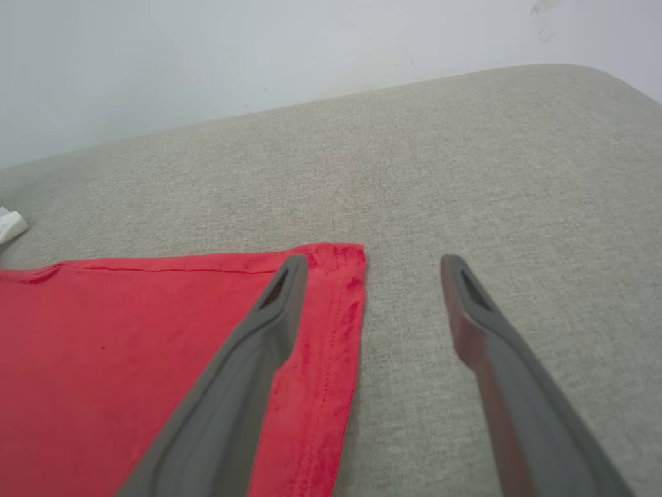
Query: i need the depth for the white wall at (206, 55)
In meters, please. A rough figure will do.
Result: 0.51 m
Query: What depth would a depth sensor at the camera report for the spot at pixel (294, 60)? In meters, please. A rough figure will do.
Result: 0.52 m
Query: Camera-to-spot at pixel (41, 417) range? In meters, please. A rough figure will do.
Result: 0.17 m
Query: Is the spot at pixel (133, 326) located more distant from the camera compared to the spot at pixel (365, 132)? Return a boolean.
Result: false
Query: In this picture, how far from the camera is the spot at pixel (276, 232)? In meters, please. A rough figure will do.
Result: 0.23 m
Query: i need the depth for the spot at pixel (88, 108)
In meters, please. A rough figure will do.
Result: 0.57 m
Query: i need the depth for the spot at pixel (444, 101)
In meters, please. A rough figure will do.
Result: 0.32 m
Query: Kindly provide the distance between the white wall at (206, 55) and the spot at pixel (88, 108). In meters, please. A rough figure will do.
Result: 0.22 m
